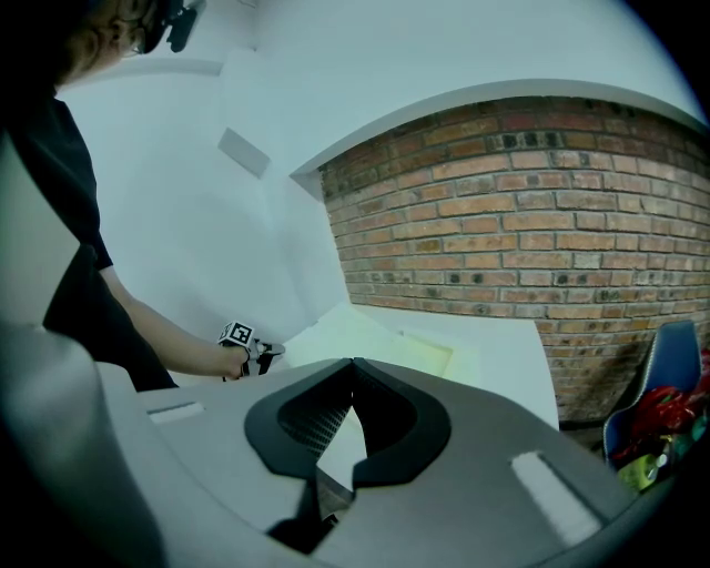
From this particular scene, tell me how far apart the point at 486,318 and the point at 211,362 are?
2.792ft

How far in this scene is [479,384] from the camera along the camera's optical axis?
0.312 meters

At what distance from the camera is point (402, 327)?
2.002 feet

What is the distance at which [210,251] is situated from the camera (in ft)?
1.735

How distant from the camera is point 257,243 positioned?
2.132ft

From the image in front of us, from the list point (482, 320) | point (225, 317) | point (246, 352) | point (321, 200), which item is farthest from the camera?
point (321, 200)

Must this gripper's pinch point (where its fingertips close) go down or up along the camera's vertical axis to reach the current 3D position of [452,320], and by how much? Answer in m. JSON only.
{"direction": "down", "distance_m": 0.094}

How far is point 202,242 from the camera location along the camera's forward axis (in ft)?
1.659

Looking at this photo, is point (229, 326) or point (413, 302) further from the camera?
point (413, 302)

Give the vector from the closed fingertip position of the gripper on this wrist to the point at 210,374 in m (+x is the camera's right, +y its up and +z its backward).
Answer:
(-0.356, -0.182, -0.203)

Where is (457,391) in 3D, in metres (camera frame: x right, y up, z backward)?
(0.048, -0.052, -0.064)

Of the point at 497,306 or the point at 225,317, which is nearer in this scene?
the point at 497,306

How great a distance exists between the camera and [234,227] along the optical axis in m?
0.584

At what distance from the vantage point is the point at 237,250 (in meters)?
0.600

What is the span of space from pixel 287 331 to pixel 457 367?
2.277ft

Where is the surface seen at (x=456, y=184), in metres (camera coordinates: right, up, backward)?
(0.310, 0.294, -0.429)

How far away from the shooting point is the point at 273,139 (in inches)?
20.40

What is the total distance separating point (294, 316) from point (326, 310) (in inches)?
6.24

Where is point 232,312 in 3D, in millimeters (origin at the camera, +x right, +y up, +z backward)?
(-505, -131, -596)

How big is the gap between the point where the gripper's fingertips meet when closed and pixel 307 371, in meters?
0.028

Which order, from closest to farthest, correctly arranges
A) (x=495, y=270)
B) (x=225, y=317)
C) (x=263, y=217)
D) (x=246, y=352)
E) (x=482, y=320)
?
(x=246, y=352) < (x=495, y=270) < (x=482, y=320) < (x=225, y=317) < (x=263, y=217)

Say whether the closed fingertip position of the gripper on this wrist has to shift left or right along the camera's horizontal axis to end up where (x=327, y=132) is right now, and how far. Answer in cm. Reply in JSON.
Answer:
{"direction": "left", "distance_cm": 8.1}

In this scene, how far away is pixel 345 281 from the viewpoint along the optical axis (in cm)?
86.1

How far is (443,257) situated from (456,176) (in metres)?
0.267

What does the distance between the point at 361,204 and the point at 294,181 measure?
1.005 ft

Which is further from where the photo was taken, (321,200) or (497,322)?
(321,200)

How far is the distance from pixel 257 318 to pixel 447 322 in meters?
0.770
